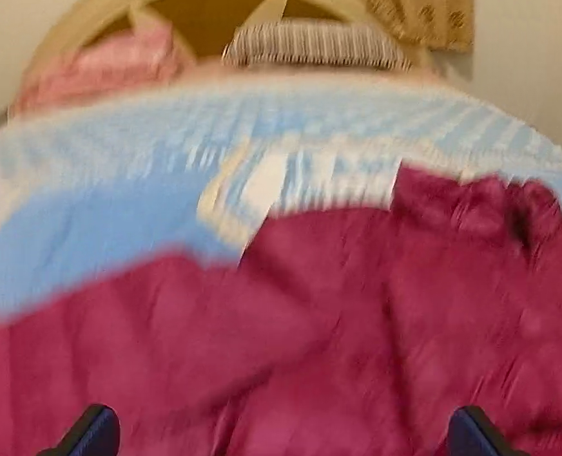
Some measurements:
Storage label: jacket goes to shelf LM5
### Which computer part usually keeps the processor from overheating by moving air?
A cooling fan

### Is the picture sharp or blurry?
The picture is blurry, with smeared detail across much of it.

### How far is the magenta puffy jacket at (408,365) from where the picture was taken? (in centimeters) Number only.
19.3

### Taking 200 cm as the threshold, is the striped pillow at (318,46) beyond it from the camera? (yes/no)
no

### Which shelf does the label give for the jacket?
Shelf LM5

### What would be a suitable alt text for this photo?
A magenta jacket spread out on a bed, with gripper tips at the bottom edge.

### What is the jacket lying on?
It is lying on a bed with a blue and white cover.

